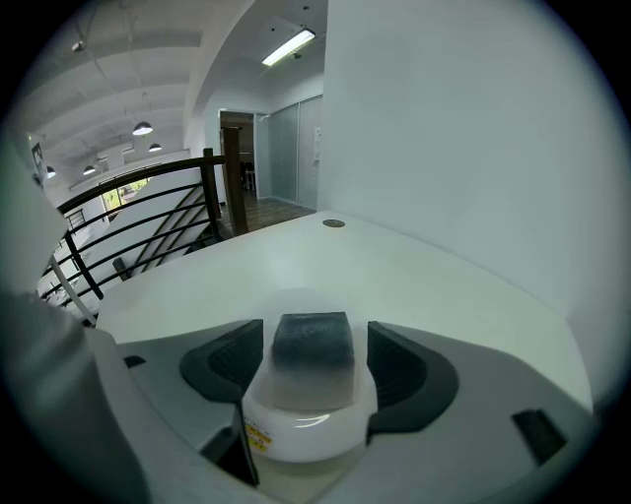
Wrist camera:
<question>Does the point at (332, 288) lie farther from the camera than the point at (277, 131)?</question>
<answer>No.</answer>
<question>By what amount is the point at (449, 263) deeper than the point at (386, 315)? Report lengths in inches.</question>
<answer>3.8 in.</answer>
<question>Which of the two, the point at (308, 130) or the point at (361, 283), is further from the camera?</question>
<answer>The point at (308, 130).</answer>
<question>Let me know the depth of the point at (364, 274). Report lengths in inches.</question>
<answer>8.7 in.</answer>
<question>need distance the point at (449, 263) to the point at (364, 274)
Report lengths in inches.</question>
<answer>8.4 in.</answer>
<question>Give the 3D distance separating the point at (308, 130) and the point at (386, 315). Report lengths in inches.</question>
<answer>142.1 in.</answer>
